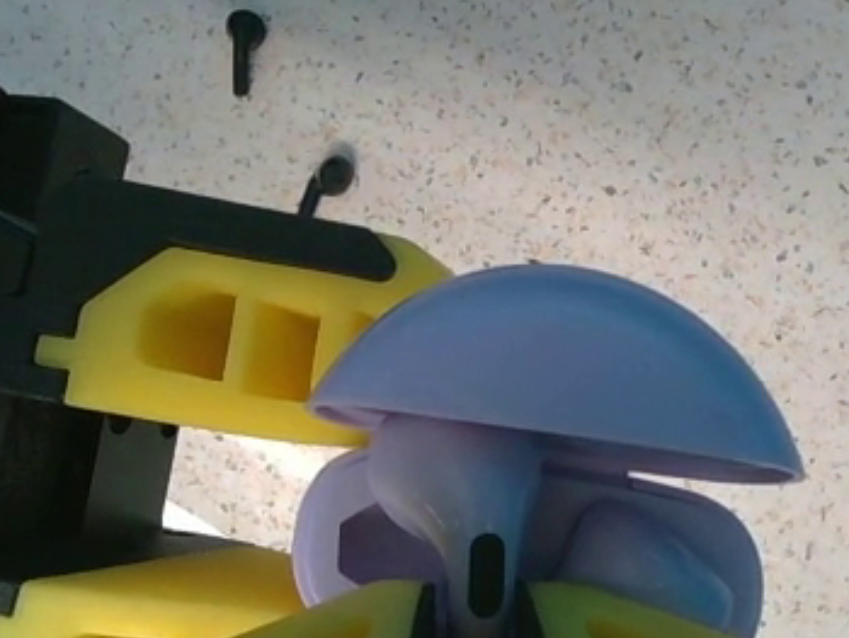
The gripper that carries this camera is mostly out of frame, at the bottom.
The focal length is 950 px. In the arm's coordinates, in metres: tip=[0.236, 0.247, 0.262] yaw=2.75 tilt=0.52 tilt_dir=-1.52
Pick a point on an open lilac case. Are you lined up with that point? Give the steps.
Open lilac case: at (680, 568)
Where the gripper would land: (473, 626)
Error right in the image ≈ 0.019 m
Error up in the image ≈ 0.004 m
Image right, in the arm's axes = (cos(yaw), sin(yaw)) = (cos(2.75), sin(2.75)) = (-0.924, 0.382)
Image up, in the arm's axes = (-sin(yaw), cos(yaw)) = (-0.382, -0.924)
Move = error right × image right + error up × image up = 0.019 × (-0.924, 0.382) + 0.004 × (-0.382, -0.924) = (-0.019, 0.004) m
Goal = tip + move = (0.236, 0.247) + (-0.019, 0.004) = (0.217, 0.251) m
Distance to move = √((-0.019)² + 0.004²) = 0.019 m
Lined up (within 0.02 m)? 0.019 < 0.02, so yes
